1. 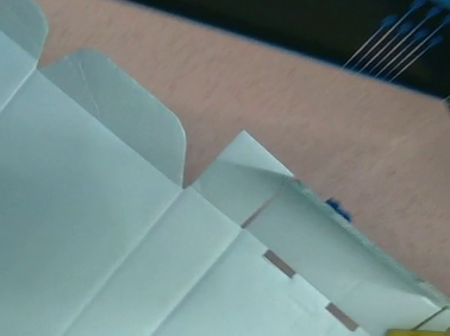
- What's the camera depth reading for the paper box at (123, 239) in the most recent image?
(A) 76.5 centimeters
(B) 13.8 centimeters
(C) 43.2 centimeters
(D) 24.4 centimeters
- D
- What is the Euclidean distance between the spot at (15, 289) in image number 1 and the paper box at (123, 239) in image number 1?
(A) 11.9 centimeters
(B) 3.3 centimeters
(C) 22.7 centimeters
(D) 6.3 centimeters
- D
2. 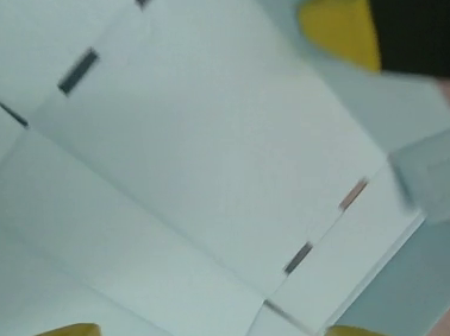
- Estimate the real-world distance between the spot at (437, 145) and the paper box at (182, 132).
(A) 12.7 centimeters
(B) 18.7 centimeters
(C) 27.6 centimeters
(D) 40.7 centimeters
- A
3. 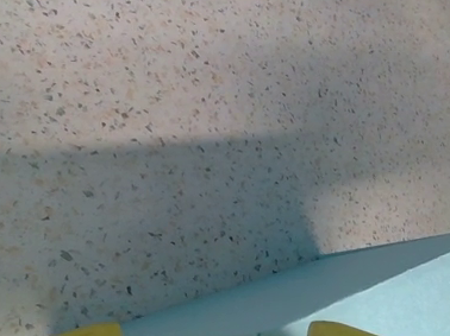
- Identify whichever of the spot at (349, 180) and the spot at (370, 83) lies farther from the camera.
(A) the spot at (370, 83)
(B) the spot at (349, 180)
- A
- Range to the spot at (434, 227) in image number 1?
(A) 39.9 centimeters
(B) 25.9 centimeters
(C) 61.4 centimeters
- C
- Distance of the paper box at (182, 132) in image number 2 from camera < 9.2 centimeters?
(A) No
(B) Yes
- A
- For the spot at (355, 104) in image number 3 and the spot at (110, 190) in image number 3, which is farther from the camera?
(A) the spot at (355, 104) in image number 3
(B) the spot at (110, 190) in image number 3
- A
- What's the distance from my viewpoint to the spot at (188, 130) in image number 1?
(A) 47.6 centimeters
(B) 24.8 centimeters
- A
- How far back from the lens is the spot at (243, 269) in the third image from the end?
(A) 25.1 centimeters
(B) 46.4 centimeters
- A
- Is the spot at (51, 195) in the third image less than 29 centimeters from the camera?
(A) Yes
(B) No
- A
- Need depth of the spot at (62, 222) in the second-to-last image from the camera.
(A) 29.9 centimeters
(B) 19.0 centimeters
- B
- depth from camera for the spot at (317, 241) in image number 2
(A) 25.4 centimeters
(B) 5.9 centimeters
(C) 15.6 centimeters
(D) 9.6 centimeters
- A
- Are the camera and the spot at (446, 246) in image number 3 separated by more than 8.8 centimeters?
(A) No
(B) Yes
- B
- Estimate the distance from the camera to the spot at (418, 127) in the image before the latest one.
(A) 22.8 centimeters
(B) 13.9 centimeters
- A
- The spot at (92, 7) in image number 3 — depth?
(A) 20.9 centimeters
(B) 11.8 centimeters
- A
